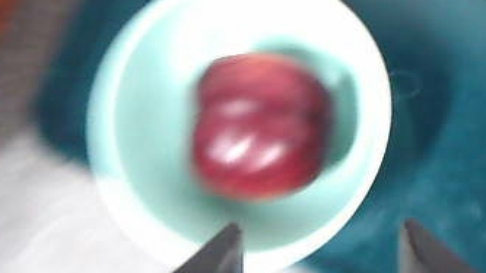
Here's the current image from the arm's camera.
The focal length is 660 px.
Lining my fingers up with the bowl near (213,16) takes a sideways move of 4.7 centimetres left.
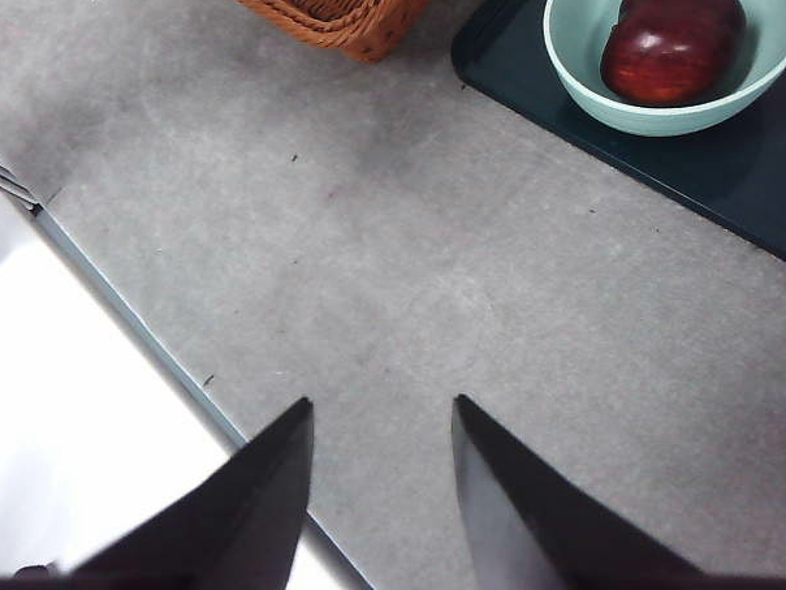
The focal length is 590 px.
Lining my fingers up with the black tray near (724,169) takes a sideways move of 17.8 centimetres right.
